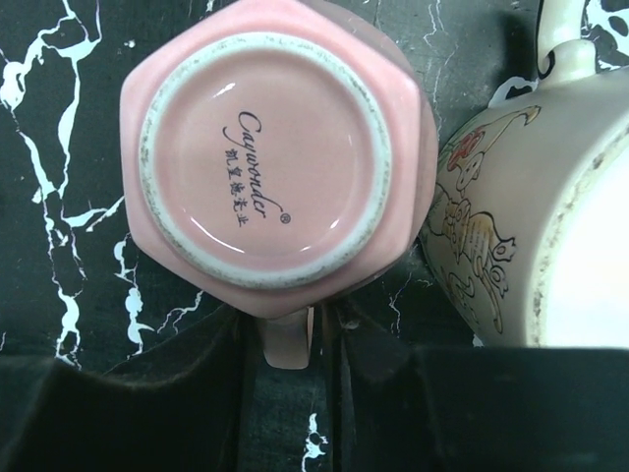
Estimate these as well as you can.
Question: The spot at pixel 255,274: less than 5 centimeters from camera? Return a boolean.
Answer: False

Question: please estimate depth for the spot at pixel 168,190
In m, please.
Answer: Around 0.084 meters

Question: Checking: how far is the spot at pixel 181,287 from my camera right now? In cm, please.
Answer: Around 20.4 centimeters

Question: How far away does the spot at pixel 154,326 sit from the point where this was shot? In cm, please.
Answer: Around 20.8 centimeters

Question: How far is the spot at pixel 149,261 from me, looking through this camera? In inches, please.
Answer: Around 7.9 inches

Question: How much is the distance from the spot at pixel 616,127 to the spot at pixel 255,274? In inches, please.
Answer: Around 2.9 inches

